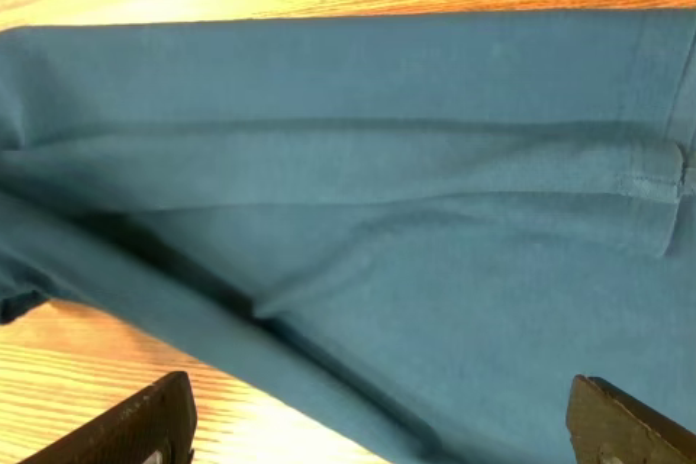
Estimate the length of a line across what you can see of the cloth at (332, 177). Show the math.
Physical span: about 26.2 cm
Edge pixels: (332, 19), (332, 428)
Span in pixels = 428 - 19 = 409 px
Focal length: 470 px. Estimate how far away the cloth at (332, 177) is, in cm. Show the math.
Distance = focal length * physical span / span in pixels = 470 * 26.2 / 409 = 30.1 cm
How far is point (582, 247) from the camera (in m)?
0.266
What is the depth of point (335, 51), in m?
0.290
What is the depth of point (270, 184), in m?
0.312
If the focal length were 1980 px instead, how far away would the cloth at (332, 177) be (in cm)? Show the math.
Distance = focal length * physical span / span in pixels = 1980 * 26.2 / 409 = 126.8 cm
